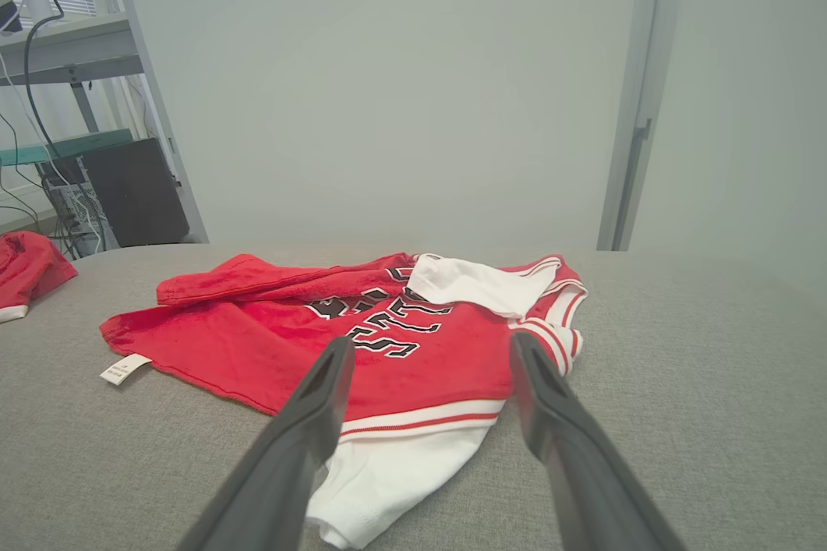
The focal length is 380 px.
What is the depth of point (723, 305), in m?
0.371
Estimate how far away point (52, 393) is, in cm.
30.8
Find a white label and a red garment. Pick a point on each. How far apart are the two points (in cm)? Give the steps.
White label: at (116, 372), depth: about 31.2 cm
Red garment: at (244, 324), depth: about 34.7 cm
Offset across the image: about 9.9 cm
Depth offset = 34.7 - 31.2 = 3.5 cm
Distance = sqrt(offset across the image^2 + depth offset^2) = sqrt(9.9^2 + 3.5^2) = 10.5 cm
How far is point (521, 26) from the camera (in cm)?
65.3
